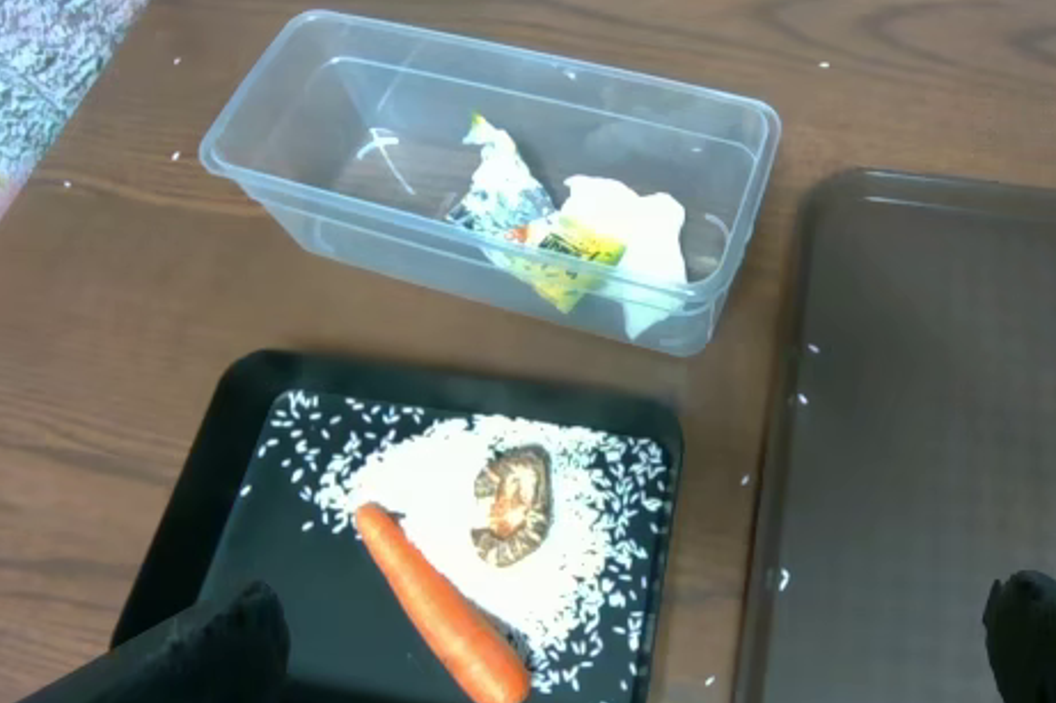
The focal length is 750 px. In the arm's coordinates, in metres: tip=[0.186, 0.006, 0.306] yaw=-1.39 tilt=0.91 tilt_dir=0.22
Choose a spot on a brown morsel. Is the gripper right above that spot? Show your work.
Brown morsel: at (511, 502)
Where the gripper would land: (657, 686)
Offset right in the picture ≈ -0.078 m
Offset up in the picture ≈ 0.090 m
Picture right, in the arm's axes = (cos(yaw), sin(yaw)) = (cos(-1.39), sin(-1.39)) = (0.180, -0.984)
Picture up, in the arm's axes = (-sin(yaw), cos(yaw)) = (0.984, 0.180)
Move = offset right × picture right + offset up × picture up = -0.078 × (0.180, -0.984) + 0.090 × (0.984, 0.180) = (0.075, 0.093) m
New position = tip + move = (0.186, 0.006) + (0.075, 0.093) = (0.261, 0.099) m
Distance to move = √(0.075² + 0.093²) = 0.119 m
Lined up (within 0.02 m)? 0.119 ≥ 0.02, so no
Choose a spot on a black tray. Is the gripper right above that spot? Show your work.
Black tray: at (246, 539)
Where the gripper would land: (657, 686)
Offset right in the picture ≈ -0.234 m
Offset up in the picture ≈ 0.073 m
Picture right, in the arm's axes = (cos(yaw), sin(yaw)) = (cos(-1.39), sin(-1.39)) = (0.180, -0.984)
Picture up, in the arm's axes = (-sin(yaw), cos(yaw)) = (0.984, 0.180)
Move = offset right × picture right + offset up × picture up = -0.234 × (0.180, -0.984) + 0.073 × (0.984, 0.180) = (0.030, 0.243) m
New position = tip + move = (0.186, 0.006) + (0.030, 0.243) = (0.216, 0.249) m
Distance to move = √(0.030² + 0.243²) = 0.245 m
Lined up (within 0.02 m)? 0.245 ≥ 0.02, so no
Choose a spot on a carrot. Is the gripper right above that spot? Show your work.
Carrot: at (438, 607)
Where the gripper would land: (657, 686)
Offset right in the picture ≈ -0.111 m
Offset up in the picture ≈ 0.034 m
Picture right, in the arm's axes = (cos(yaw), sin(yaw)) = (cos(-1.39), sin(-1.39)) = (0.180, -0.984)
Picture up, in the arm's axes = (-sin(yaw), cos(yaw)) = (0.984, 0.180)
Move = offset right × picture right + offset up × picture up = -0.111 × (0.180, -0.984) + 0.034 × (0.984, 0.180) = (0.013, 0.115) m
New position = tip + move = (0.186, 0.006) + (0.013, 0.115) = (0.199, 0.121) m
Distance to move = √(0.013² + 0.115²) = 0.116 m
Lined up (within 0.02 m)? 0.116 ≥ 0.02, so no
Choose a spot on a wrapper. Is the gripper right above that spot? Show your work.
Wrapper: at (521, 204)
Where the gripper would land: (657, 686)
Offset right in the picture ≈ -0.088 m
Offset up in the picture ≈ 0.285 m
Picture right, in the arm's axes = (cos(yaw), sin(yaw)) = (cos(-1.39), sin(-1.39)) = (0.180, -0.984)
Picture up, in the arm's axes = (-sin(yaw), cos(yaw)) = (0.984, 0.180)
Move = offset right × picture right + offset up × picture up = -0.088 × (0.180, -0.984) + 0.285 × (0.984, 0.180) = (0.265, 0.138) m
New position = tip + move = (0.186, 0.006) + (0.265, 0.138) = (0.451, 0.144) m
Distance to move = √(0.265² + 0.138²) = 0.299 m
Lined up (within 0.02 m)? 0.299 ≥ 0.02, so no
